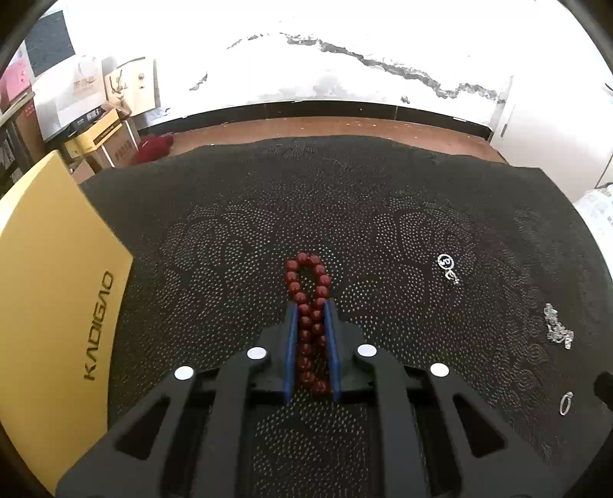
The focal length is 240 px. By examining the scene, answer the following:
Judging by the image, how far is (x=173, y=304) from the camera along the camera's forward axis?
0.432 ft

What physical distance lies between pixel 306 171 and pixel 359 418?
19.4 cm

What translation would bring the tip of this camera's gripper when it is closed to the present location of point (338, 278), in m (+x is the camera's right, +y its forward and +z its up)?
(0.019, 0.012, 0.016)

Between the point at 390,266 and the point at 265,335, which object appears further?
the point at 390,266

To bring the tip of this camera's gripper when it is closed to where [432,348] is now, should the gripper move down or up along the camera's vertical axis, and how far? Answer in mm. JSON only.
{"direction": "down", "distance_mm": 24}

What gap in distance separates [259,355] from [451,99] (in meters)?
1.699

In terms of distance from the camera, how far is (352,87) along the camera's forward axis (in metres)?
1.093

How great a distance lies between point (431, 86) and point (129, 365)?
65.15 inches

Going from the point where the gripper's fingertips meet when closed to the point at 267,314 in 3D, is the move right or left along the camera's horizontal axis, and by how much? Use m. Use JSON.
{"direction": "left", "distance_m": 0.022}

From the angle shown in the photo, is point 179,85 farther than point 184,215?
Yes

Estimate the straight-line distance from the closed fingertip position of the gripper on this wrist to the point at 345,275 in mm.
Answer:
33

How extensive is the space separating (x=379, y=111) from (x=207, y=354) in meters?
1.481

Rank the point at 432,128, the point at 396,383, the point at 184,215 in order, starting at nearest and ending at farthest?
the point at 396,383 < the point at 184,215 < the point at 432,128

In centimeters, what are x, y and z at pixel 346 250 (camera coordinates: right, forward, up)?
(2.6, 15.5, -0.2)

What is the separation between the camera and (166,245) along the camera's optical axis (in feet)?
0.521

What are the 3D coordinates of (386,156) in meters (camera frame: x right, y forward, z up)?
(0.083, 0.222, 0.095)

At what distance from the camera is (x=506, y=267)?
14.4cm

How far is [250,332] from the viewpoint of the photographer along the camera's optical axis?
12.4 centimetres

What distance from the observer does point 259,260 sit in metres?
0.151

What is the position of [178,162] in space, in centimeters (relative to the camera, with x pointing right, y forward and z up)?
(-14.6, 22.5, 9.8)

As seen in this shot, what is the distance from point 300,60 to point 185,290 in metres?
1.314

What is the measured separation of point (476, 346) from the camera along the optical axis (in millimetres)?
111

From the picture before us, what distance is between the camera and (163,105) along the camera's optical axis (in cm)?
104.6

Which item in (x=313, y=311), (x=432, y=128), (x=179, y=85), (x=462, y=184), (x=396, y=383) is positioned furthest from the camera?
(x=432, y=128)

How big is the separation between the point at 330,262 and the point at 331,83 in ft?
4.319

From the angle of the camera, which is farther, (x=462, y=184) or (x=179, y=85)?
(x=179, y=85)

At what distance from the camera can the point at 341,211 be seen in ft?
0.576
